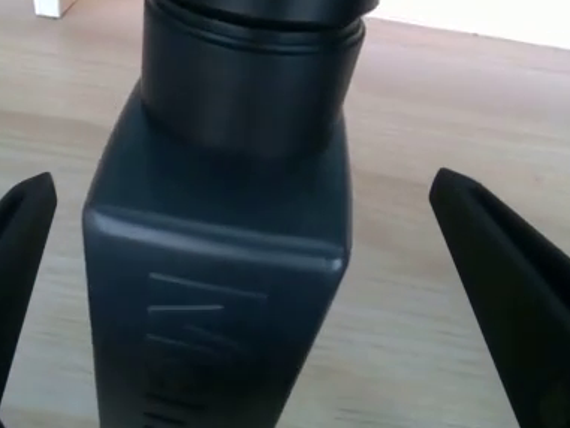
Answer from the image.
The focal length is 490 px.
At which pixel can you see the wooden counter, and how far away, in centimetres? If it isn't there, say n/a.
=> <512, 115>, 33.6 cm
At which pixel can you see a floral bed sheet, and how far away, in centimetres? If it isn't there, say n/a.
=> n/a
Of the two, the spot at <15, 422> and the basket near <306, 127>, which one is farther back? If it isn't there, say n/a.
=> n/a
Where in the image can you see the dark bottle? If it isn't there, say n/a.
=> <220, 250>
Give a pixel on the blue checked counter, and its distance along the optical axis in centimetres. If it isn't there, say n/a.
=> n/a
